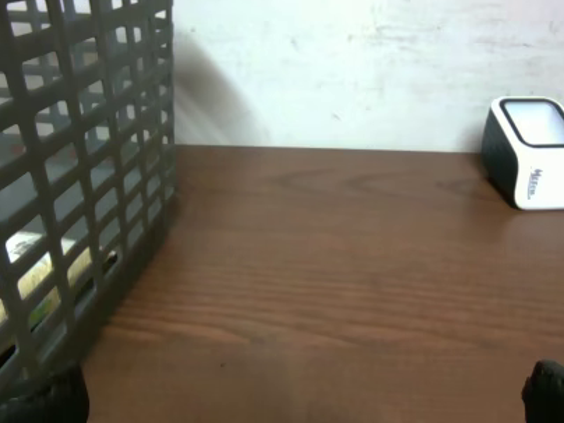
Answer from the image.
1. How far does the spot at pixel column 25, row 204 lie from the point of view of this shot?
around 21.5 cm
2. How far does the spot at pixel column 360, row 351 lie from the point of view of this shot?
around 31.1 cm
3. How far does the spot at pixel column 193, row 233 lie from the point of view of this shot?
around 43.8 cm
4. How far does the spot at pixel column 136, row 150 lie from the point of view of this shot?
around 34.3 cm
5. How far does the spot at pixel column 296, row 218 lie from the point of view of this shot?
around 45.8 cm
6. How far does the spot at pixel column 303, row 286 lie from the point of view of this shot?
around 36.9 cm
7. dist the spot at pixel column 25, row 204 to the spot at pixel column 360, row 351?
around 22.3 cm
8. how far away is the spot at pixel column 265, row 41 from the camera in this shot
around 53.8 cm
